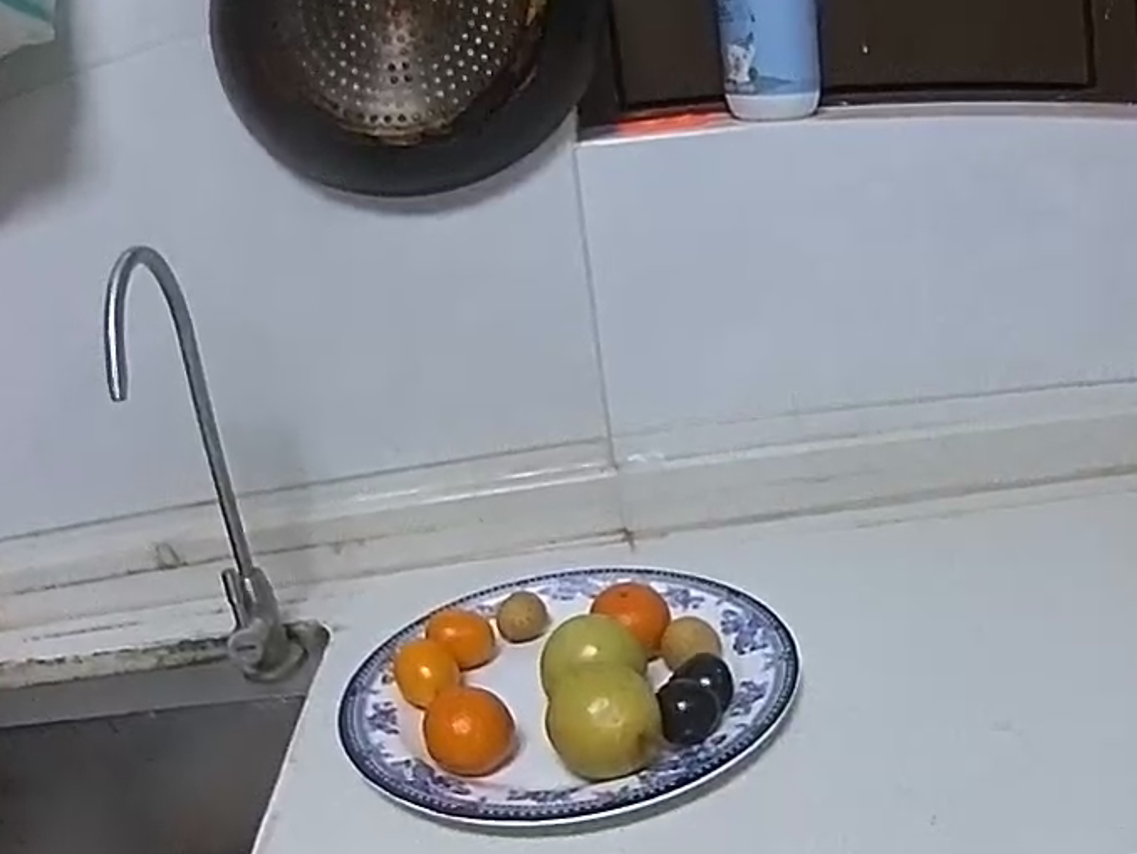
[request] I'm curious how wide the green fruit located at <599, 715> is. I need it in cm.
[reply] 4.6 cm
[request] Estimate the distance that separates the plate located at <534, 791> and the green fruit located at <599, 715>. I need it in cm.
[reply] 4.5 cm
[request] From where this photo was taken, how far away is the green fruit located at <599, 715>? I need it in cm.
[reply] 41.2 cm
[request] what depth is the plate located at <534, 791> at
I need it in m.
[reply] 0.421 m
